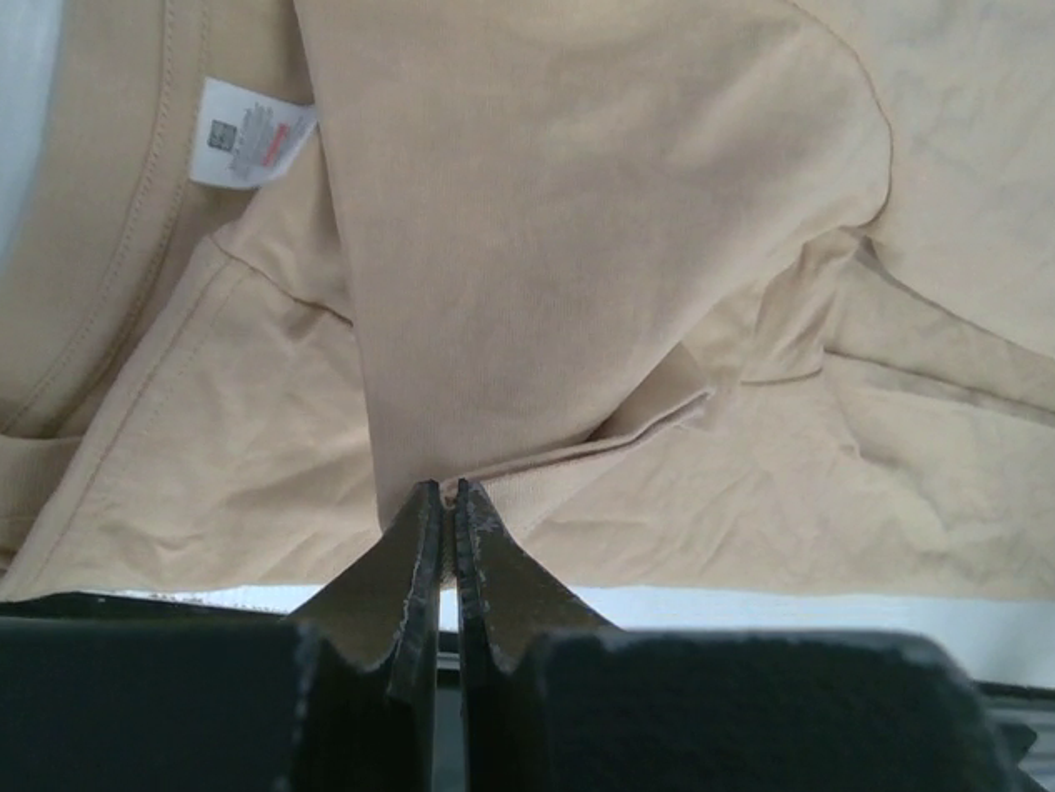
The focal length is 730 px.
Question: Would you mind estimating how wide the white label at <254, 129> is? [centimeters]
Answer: Roughly 2.4 centimeters.

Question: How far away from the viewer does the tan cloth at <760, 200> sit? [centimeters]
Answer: Roughly 21.2 centimeters.

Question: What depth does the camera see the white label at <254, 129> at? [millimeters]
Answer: Roughly 175 millimeters.

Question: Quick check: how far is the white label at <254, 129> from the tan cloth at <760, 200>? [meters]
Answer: Roughly 0.144 meters.

